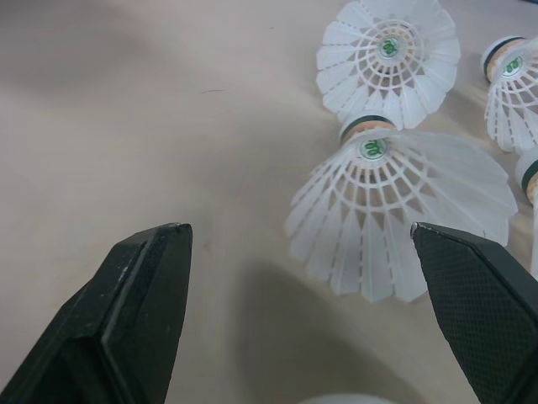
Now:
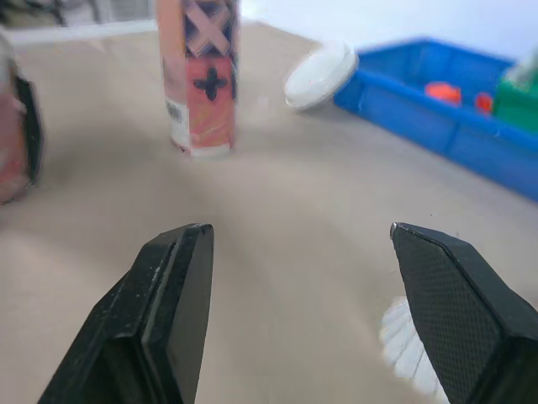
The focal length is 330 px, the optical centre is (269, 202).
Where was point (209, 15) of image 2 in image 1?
out of view
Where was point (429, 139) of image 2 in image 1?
out of view
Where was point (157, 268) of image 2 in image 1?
on the gripper
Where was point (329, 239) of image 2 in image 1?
[263, 35]
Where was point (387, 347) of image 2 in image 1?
[327, 99]
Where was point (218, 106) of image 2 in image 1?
out of view
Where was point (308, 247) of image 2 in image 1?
[242, 43]
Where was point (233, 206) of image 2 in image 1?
[158, 24]
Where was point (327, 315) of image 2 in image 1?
[266, 85]
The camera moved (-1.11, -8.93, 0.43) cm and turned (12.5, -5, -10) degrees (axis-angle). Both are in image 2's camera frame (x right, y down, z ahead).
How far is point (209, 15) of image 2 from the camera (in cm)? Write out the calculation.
Match in image 1: out of view, so can't triangulate
Estimated depth ≈ 25.0 cm
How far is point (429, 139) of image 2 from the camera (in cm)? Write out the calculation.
Match in image 1: out of view, so can't triangulate
Estimated depth ≈ 35.8 cm
